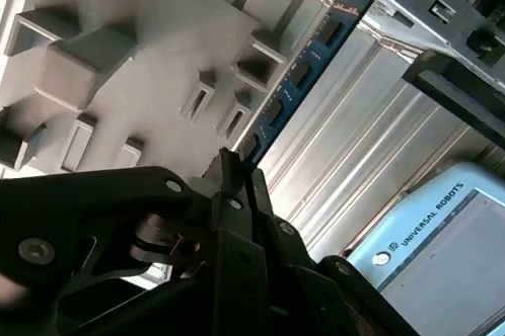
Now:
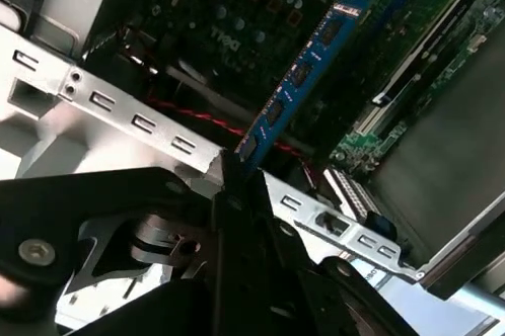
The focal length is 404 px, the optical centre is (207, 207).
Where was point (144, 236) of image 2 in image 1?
moved
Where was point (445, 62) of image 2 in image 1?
out of view
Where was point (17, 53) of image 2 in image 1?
out of view
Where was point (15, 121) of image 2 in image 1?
[55, 7]
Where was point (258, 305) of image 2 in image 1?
on the gripper
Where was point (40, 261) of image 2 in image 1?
on the gripper
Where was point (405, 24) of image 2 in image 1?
out of view
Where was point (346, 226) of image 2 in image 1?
out of view
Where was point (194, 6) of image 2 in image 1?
out of view
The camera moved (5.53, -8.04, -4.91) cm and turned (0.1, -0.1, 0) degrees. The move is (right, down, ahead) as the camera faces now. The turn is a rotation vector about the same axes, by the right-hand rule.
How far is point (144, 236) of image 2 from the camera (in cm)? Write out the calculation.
Same point in image 1: it moved, so can't triangulate
Estimated depth ≈ 11.6 cm
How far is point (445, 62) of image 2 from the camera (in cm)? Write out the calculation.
Same point in image 1: out of view, so can't triangulate
Estimated depth ≈ 32.6 cm
